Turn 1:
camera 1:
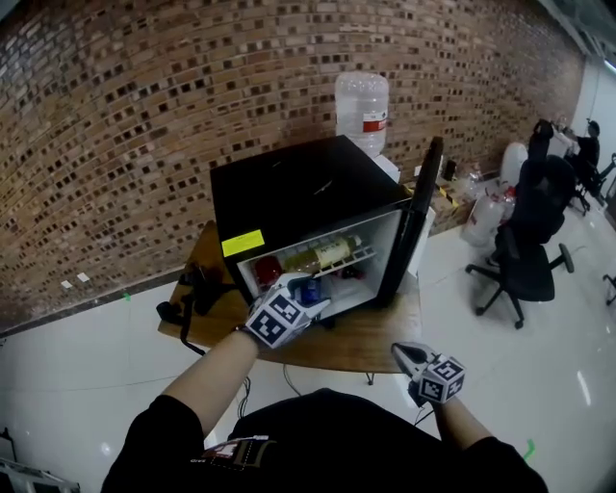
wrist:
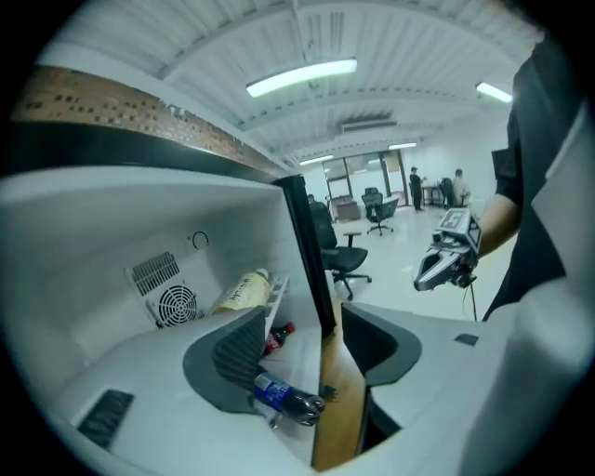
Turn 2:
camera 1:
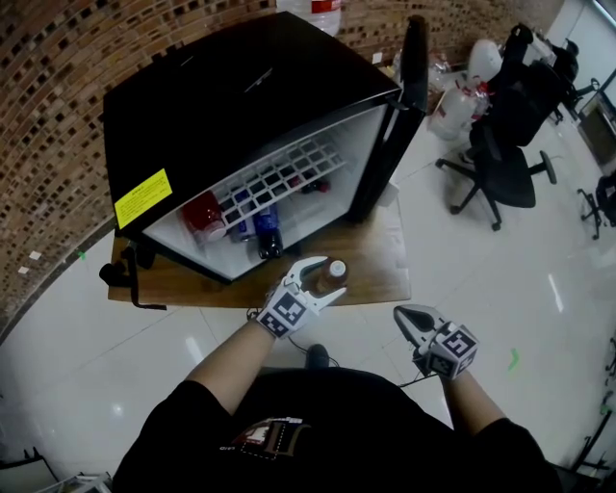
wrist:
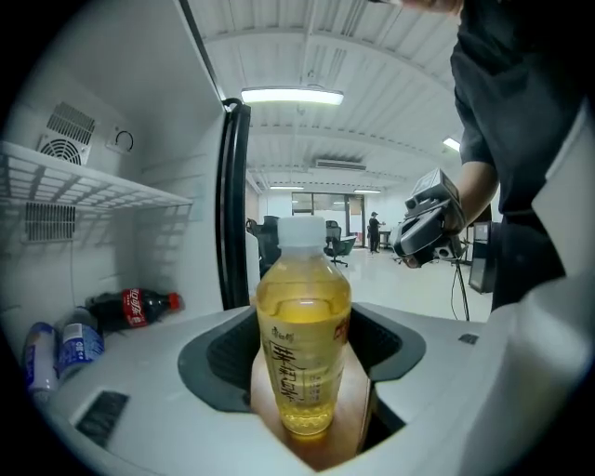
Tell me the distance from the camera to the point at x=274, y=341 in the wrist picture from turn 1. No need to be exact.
roughly 0.3 m
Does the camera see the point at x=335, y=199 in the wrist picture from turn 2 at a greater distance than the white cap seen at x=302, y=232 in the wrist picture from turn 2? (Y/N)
Y
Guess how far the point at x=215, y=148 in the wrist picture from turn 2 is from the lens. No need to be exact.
roughly 0.2 m
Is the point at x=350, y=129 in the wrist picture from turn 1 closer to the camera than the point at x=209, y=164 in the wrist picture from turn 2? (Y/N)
N
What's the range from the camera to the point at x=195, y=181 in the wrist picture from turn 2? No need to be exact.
roughly 0.2 m
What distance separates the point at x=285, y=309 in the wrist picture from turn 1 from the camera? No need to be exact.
roughly 0.4 m
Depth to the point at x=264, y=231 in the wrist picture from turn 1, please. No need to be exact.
roughly 0.3 m
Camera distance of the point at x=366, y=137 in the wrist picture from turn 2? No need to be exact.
roughly 2.7 m
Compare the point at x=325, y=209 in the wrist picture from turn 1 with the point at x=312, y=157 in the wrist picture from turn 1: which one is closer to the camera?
the point at x=325, y=209 in the wrist picture from turn 1
